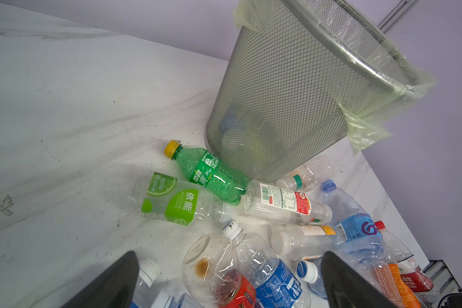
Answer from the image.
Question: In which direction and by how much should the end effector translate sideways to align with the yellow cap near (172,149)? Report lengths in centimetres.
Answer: left by 10.0 centimetres

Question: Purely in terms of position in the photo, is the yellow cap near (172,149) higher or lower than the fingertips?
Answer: higher

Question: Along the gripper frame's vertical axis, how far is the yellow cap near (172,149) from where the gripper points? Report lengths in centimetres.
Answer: down by 4.2 centimetres

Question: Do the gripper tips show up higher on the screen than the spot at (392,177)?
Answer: no

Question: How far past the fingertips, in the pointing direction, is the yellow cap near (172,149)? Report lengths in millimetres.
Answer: 233 millimetres

